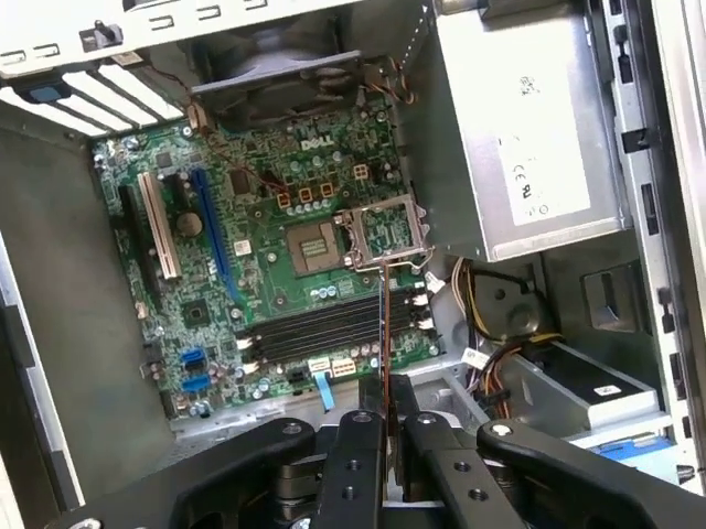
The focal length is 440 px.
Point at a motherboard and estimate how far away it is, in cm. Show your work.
Pixel: (256, 236)
Endpoints: (129, 283), (421, 217)
Size in pixels = √((421 − 129)² + (283 − 217)²) = 299 px
Physical size ≈ 24.6 cm
Distance from the camera = focal length × physical size / size in pixels = 440 × 24.6 / 299 = 36.2 cm
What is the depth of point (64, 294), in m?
0.283
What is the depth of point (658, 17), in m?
0.207
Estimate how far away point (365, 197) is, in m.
0.364
